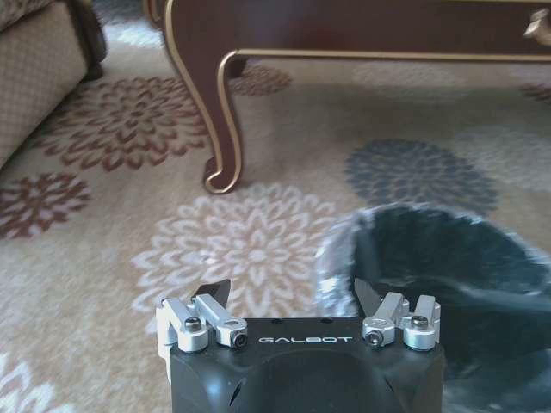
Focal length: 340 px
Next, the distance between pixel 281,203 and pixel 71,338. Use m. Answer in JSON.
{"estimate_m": 0.465}
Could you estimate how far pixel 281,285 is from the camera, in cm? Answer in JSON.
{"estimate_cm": 60.7}
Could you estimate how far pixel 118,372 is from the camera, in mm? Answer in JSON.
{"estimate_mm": 483}
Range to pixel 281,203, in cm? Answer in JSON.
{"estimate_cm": 77.1}
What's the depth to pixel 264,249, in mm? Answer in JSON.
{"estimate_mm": 668}
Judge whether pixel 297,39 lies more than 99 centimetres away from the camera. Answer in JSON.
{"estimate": false}
